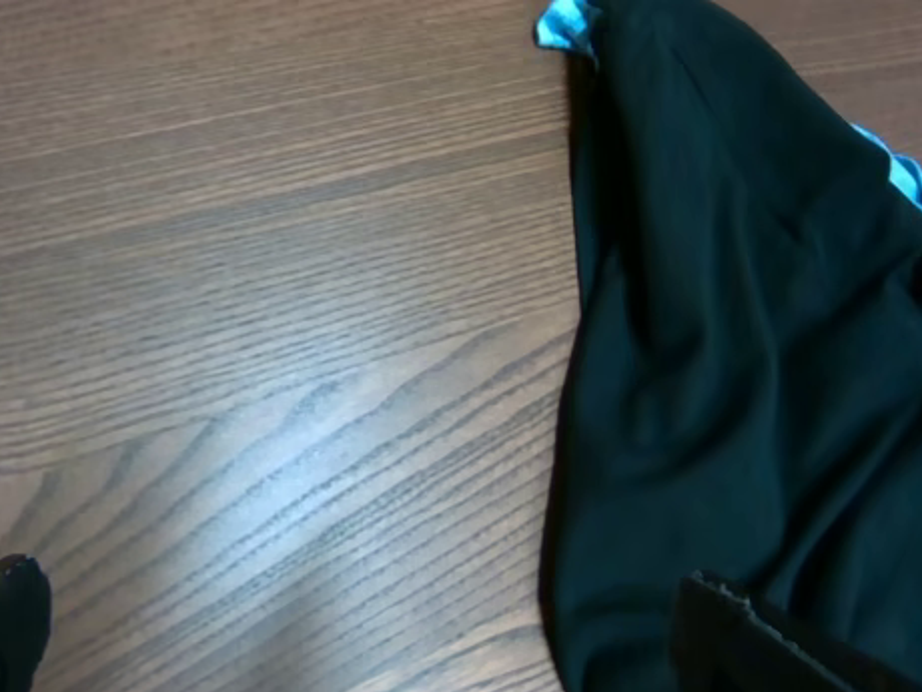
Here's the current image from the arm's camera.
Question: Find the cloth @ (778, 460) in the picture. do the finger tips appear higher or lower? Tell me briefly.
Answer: In the picture, the finger tips appear lower than the cloth @ (778, 460).

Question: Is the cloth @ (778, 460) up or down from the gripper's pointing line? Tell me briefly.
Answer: Shift down.

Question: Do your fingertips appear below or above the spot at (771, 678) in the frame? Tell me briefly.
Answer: The fingertips appear above the spot at (771, 678) in the frame.

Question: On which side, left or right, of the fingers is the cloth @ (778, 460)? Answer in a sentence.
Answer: With the gripper as reference, the cloth @ (778, 460) sits to the right.

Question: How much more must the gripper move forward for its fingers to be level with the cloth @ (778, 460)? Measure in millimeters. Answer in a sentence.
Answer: Measured along the approach axis, the fingertips are short of the cloth @ (778, 460) by 197 mm.

